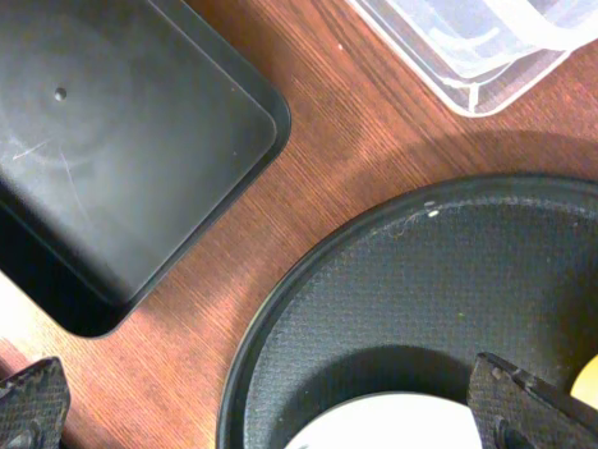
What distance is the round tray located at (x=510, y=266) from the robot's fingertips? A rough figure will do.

roughly 9 in

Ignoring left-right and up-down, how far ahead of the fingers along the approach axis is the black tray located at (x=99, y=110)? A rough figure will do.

8 in in the pointing direction.

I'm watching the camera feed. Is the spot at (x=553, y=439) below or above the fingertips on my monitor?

In the frame, the spot at (x=553, y=439) is below the fingertips.

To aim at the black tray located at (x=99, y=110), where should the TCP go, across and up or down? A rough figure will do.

4 in to the left and 1 in up to line up with the black tray located at (x=99, y=110).

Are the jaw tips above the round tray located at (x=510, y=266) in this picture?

No.

